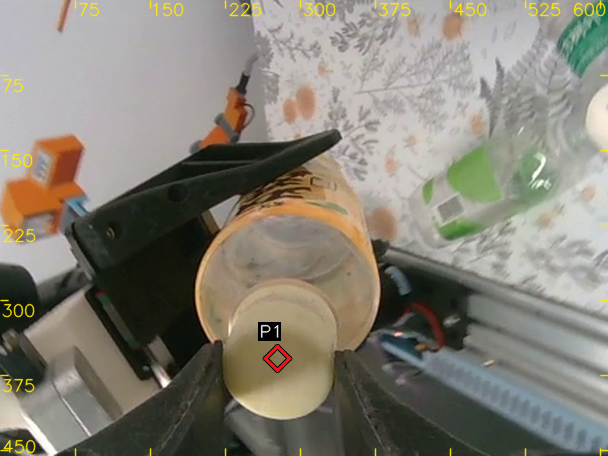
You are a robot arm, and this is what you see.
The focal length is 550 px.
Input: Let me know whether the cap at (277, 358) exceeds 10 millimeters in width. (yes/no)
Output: yes
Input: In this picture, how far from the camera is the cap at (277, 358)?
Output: It's 140 millimeters away.
